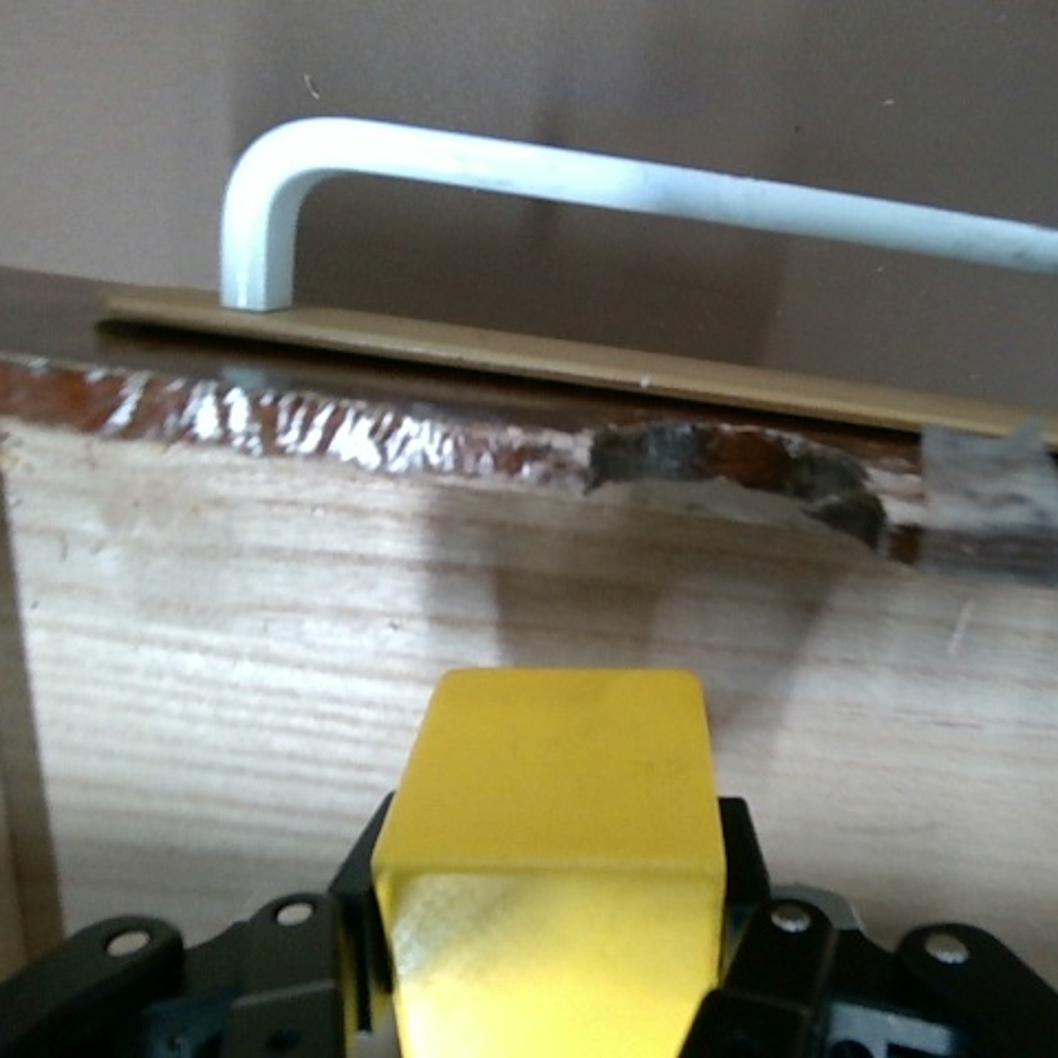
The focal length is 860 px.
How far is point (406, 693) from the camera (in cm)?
20.0
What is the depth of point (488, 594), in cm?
19.1
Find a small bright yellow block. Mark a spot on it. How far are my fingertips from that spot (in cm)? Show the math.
Where the fingertips would meet: at (570, 843), depth ≈ 16.4 cm
Small bright yellow block: at (549, 858), depth ≈ 11.5 cm
Ahead = object depth - fingertip depth = 11.5 - 16.4 = -4.9 cm
Right of the fingertips ≈ 0.0 cm
Down from the fingertips ≈ -1.6 cm
Straight-line distance = sqrt(ahead^2 + right^2 + down^2) = sqrt((-4.9)^2 + 0.0^2 + (-1.6)^2) = 5.2 cm
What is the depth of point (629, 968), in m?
0.120
